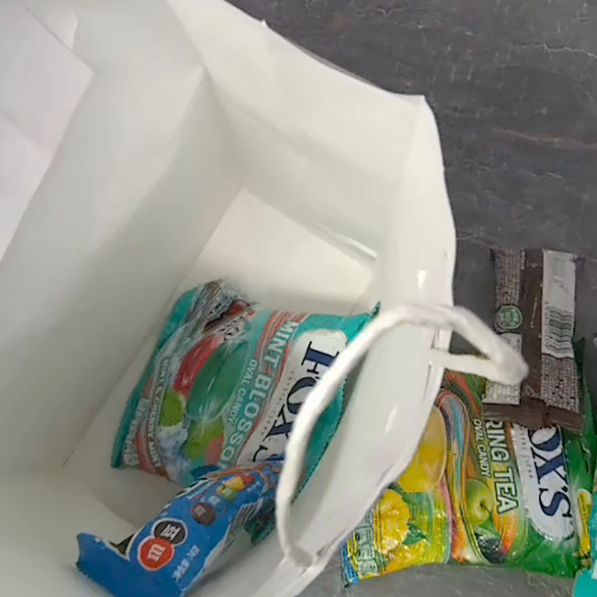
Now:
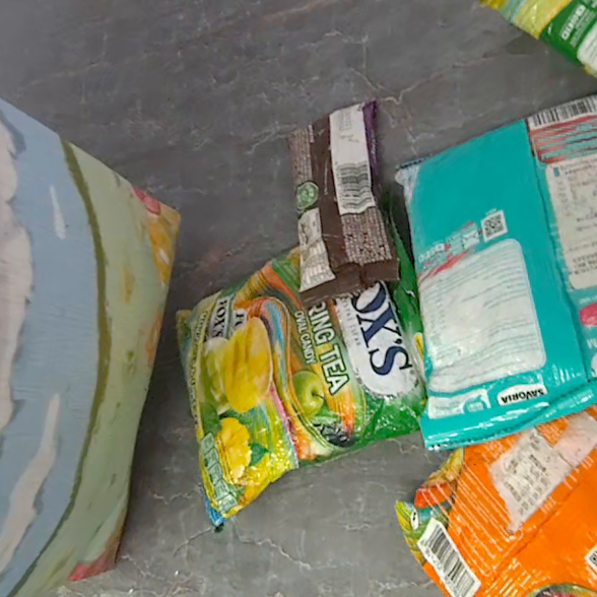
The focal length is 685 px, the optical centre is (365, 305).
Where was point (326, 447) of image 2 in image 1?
[477, 556]
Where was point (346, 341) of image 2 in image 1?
[519, 469]
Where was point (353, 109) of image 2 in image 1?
[566, 257]
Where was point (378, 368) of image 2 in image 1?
[544, 506]
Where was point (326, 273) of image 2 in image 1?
[512, 397]
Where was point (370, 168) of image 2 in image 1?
[573, 319]
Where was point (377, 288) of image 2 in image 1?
[553, 431]
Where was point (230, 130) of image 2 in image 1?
hidden
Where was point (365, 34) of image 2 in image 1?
[587, 191]
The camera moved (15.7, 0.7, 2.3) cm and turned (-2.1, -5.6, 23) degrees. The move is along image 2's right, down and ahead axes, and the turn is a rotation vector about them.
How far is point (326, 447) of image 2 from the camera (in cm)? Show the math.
Same point in image 1: (477, 556)
Lens distortion: small, but non-square pixels can throw off triangulation
Depth ≈ 34.2 cm
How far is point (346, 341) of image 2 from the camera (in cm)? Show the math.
Same point in image 1: (519, 469)
Lens distortion: small, but non-square pixels can throw off triangulation
Depth ≈ 35.4 cm
